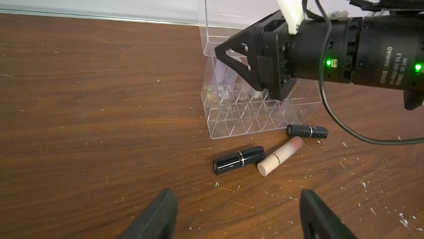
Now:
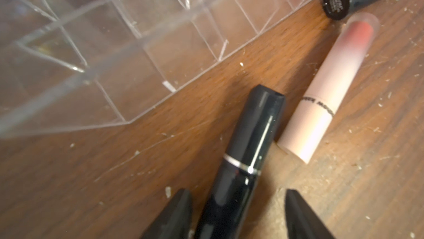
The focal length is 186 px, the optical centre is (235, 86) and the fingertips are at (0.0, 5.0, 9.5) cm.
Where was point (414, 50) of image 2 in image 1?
[325, 164]
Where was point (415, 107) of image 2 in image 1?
[323, 187]
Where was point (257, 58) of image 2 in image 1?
[258, 138]
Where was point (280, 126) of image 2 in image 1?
[261, 159]
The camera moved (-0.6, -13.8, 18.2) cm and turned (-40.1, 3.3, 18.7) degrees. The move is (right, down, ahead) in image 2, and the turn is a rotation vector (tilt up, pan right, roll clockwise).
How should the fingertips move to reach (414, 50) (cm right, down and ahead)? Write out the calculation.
Same point in image 1: (325, 164)
Lens distortion: small
With the camera's turn undone = (325, 164) rotated by (40.1, -3.3, -18.7) degrees = (311, -2)
Disparity in x = 311 − 414 = -103 px
Pixels from centre = 311 − 235 = 76 px
Depth = (focal length × move right − pixels from centre × move ahead) / disparity = (186 × (-0.6) − 76 × 18.2) / (-103) = (-111.6 − 1383.2) / (-103) = -1494.8 / (-103) = 14.5 cm
Right of the camera = (x − centre x) × depth / focal length = (414 − 235) × 14.5 / 186 = 14.0 cm
Down from the camera = (y − centre y) × depth / focal length = (50 − 86) × 14.5 / 186 = -2.8 cm
Offset = (right, down, depth) − fingertips = (14.0, -2.8, 14.5) − (0.0, 5.0, 9.5) = (14.0, -7.8, 5.0) cm
Between the fingers? no
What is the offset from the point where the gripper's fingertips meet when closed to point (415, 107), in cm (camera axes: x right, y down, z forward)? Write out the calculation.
Same point in image 1: (323, 187)
Lens distortion: small
With the camera's turn undone = (323, 187) rotated by (40.1, -3.3, -18.7) degrees = (310, 21)
Disparity in x = 310 − 415 = -105 px
Pixels from centre = 310 − 235 = 75 px
Depth = (focal length × move right − pixels from centre × move ahead) / disparity = (186 × (-0.6) − 75 × 18.2) / (-105) = (-111.6 − 1365) / (-105) = -1476.6 / (-105) = 14.1 cm
Right of the camera ≈ 13.7 cm
Down from the camera ≈ 1.4 cm
Offset = (right, down, depth) − fingertips = (13.7, 1.4, 14.1) − (0.0, 5.0, 9.5) = (13.7, -3.6, 4.6) cm
Between the fingers? no
